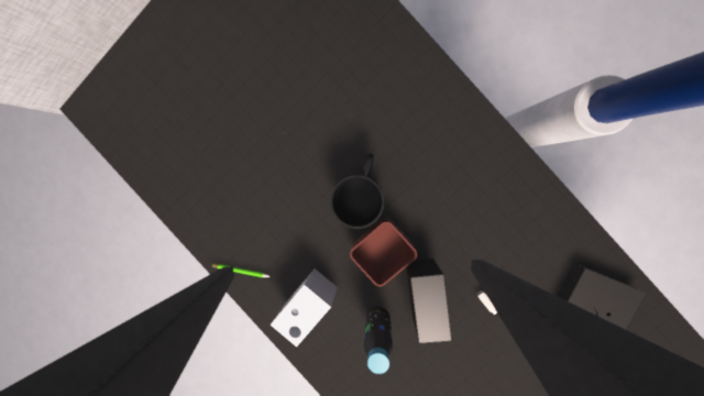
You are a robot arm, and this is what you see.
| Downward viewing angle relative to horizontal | 82 deg |
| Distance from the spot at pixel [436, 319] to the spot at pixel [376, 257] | 0.136 m |
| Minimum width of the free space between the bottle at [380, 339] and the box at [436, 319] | 0.040 m |
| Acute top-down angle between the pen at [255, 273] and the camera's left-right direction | 10 deg |
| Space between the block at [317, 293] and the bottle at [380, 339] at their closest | 0.071 m |
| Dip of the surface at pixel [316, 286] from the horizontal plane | 89 deg |
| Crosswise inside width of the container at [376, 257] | 0.074 m |
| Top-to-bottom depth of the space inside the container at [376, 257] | 0.046 m |
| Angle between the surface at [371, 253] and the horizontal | 0 deg |
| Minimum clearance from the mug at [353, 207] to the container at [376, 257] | 0.012 m |
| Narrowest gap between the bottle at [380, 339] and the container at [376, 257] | 0.059 m |
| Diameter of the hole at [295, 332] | 0.021 m |
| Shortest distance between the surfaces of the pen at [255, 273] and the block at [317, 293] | 0.052 m |
